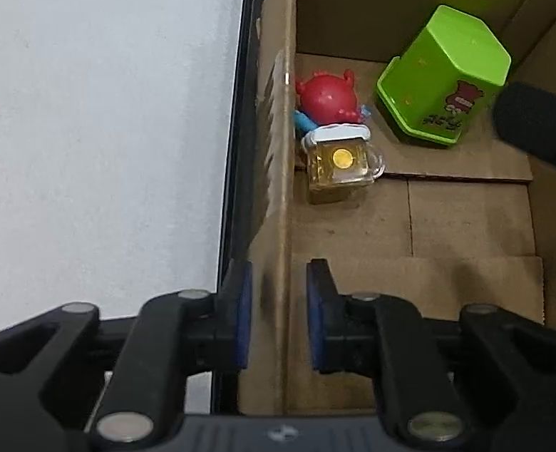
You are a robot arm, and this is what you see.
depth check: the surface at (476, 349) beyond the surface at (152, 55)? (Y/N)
N

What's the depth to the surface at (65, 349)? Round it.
Its depth is about 8 centimetres.

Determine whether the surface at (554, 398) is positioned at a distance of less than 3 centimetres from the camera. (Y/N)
N

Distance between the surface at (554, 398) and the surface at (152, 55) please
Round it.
Straight line: 28 centimetres.

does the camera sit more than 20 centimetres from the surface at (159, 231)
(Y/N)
Y

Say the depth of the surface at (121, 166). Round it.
Its depth is about 26 centimetres.

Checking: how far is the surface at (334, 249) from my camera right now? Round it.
The camera is 25 centimetres from the surface at (334, 249).

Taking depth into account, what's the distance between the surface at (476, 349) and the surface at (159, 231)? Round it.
Around 19 centimetres.

